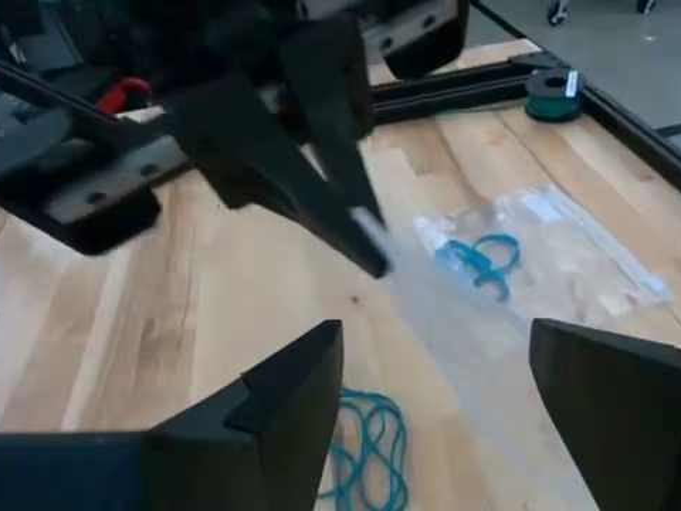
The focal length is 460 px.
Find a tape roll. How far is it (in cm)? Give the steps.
Location: (555, 84)
Endpoints: (529, 94), (578, 96)
Size in the image = sqrt((578 - 529)^2 + (96 - 94)^2) = 49 px
Actual size: about 5.4 cm
Depth = focal length * actual size / size in the image = 460 * 5.4 / 49 = 50.7 cm
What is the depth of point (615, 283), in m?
0.358
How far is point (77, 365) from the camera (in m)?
0.347
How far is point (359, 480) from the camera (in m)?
0.269
